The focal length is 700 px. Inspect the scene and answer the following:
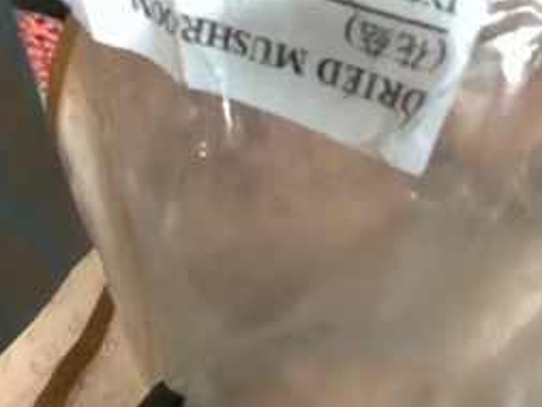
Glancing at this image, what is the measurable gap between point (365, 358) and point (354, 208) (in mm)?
18

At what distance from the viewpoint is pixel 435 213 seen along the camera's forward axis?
0.270 ft

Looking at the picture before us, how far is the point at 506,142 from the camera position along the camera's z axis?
8.1 centimetres

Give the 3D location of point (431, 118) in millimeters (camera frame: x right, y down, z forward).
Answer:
(19, -10, 82)

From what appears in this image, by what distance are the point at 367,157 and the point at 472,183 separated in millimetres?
13

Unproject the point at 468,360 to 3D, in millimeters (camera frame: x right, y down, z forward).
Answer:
(22, 18, 77)

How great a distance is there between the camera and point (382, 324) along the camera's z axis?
0.263 feet

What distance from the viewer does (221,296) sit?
0.085 m

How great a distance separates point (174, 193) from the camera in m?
0.088

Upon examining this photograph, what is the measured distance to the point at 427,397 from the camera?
7.6 cm

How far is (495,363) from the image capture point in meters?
0.077

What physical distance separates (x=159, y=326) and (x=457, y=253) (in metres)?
0.037

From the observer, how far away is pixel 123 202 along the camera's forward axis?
0.090 meters

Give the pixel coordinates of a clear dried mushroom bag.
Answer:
(455, 219)
